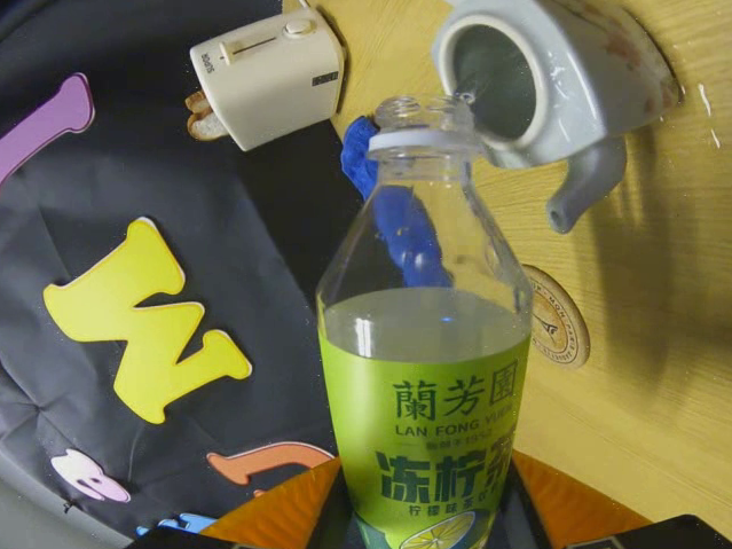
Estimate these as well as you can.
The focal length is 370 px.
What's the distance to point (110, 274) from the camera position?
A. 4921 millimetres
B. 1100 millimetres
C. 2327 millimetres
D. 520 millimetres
D
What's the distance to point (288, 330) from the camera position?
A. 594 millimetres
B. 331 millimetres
A
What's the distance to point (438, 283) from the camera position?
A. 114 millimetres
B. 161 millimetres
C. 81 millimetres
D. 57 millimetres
C
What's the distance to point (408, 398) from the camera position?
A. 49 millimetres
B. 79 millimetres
B
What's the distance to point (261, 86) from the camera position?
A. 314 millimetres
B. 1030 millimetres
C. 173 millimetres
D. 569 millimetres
A
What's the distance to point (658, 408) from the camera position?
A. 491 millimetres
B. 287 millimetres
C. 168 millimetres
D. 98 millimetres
C
